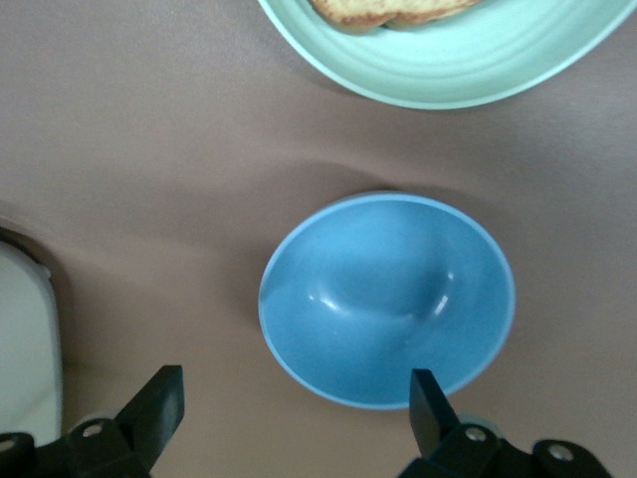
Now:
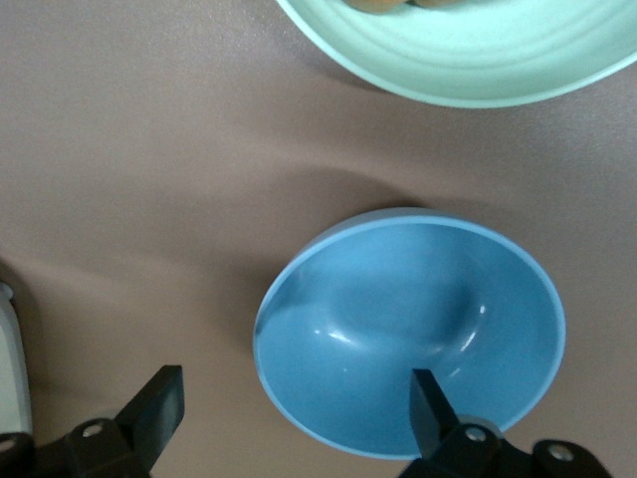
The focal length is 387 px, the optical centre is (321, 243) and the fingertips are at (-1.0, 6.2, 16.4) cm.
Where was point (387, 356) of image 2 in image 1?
[372, 321]
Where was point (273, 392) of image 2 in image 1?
[277, 351]
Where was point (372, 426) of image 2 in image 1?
[361, 381]
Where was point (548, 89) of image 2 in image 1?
[498, 92]
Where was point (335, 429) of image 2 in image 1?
[330, 382]
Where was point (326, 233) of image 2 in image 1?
[316, 212]
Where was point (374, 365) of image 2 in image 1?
[361, 330]
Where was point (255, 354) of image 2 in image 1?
[260, 320]
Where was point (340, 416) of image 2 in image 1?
[335, 372]
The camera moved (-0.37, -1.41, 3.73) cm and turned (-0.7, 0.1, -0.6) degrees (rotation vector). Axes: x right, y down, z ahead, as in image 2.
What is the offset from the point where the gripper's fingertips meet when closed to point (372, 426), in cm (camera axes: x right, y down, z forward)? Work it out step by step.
Match in image 1: (361, 381)
Lens distortion: small
Without the rotation = (361, 381) rotated by (0.7, -0.1, 0.6) degrees = (359, 376)
Shift in y = 376 − 426 = -50 px
Pixels from centre = 376 − 243 = 133 px
Depth = (focal length × move down − pixels from centre × move ahead) / shift = (387 × (-1.41) − 133 × 3.73) / (-50) = (-545.67 − 496.09) / (-50) = -1041.76 / (-50) = 20.8 cm
Right of the camera = (x − centre x) × depth / focal length = (372 − 321) × 20.8 / 387 = 2.7 cm
Down from the camera = (y − centre y) × depth / focal length = (426 − 243) × 20.8 / 387 = 9.8 cm
From the fingertips = (right, down, depth) − fingertips = (2.7, 9.8, 20.8) − (-1.0, 6.2, 16.4) = (3.7, 3.6, 4.4) cm
Is that point where the fingertips would close? no
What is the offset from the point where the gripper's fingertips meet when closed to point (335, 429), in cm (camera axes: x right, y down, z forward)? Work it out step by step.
Match in image 1: (330, 382)
Lens distortion: small
Without the rotation = (330, 382) rotated by (0.7, -0.1, 0.6) degrees = (328, 377)
Shift in y = 377 − 429 = -52 px
Pixels from centre = 377 − 243 = 134 px
Depth = (focal length × move down − pixels from centre × move ahead) / shift = (387 × (-1.41) − 134 × 3.73) / (-52) = (-545.67 − 499.82) / (-52) = -1045.49 / (-52) = 20.1 cm
Right of the camera = (x − centre x) × depth / focal length = (335 − 321) × 20.1 / 387 = 0.7 cm
Down from the camera = (y − centre y) × depth / focal length = (429 − 243) × 20.1 / 387 = 9.7 cm
From the fingertips = (right, down, depth) − fingertips = (0.7, 9.7, 20.1) − (-1.0, 6.2, 16.4) = (1.7, 3.5, 3.7) cm
Is that point where the fingertips would close? no
